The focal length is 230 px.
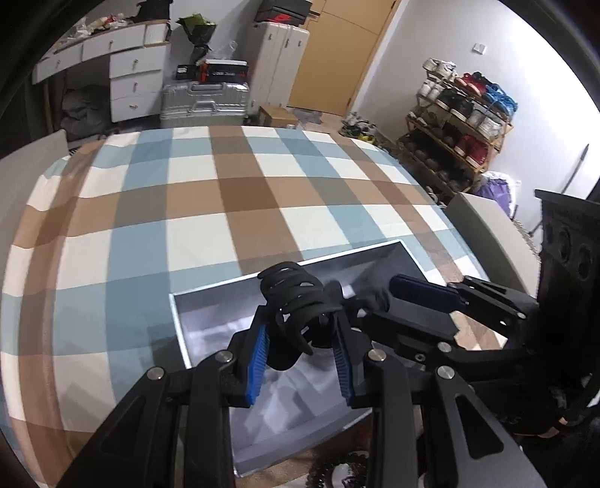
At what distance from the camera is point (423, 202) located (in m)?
0.397

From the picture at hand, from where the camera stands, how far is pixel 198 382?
6.0cm

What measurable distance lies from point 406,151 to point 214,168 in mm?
1555

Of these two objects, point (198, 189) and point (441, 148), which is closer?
point (198, 189)

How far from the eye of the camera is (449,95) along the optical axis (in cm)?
90.6

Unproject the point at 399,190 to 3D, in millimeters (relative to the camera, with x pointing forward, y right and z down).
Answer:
(389, 183, -121)

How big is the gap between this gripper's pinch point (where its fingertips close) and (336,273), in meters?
0.060

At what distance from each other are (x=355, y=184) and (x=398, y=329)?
285 mm

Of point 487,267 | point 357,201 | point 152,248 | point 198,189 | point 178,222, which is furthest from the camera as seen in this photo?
point 487,267

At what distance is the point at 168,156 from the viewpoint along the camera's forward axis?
26.5 centimetres

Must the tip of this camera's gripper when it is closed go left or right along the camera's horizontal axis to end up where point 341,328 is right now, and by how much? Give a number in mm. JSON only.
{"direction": "right", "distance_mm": 17}

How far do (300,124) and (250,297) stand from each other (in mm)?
1746

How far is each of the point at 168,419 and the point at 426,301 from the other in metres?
0.161

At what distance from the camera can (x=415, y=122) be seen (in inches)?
48.11

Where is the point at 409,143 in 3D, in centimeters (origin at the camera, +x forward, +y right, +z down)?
(137.0, 77.4, -80.2)

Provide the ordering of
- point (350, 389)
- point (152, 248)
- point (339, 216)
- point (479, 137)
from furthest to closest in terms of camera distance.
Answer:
point (479, 137) > point (339, 216) > point (152, 248) > point (350, 389)

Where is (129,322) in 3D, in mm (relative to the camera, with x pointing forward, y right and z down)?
(137, -132, 51)

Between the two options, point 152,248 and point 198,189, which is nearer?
point 152,248

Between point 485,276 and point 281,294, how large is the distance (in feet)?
1.381

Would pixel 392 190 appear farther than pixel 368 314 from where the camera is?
Yes

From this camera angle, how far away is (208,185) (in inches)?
9.87

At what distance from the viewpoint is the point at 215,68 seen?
30.97 inches

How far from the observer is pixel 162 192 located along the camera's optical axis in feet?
0.734

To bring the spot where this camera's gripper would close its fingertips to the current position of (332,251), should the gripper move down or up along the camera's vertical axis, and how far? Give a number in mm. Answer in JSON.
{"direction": "up", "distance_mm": 40}

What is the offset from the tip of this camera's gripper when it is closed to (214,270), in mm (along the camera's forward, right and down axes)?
(58, -73, -22)

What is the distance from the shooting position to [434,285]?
139mm

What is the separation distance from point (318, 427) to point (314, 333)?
6.2cm
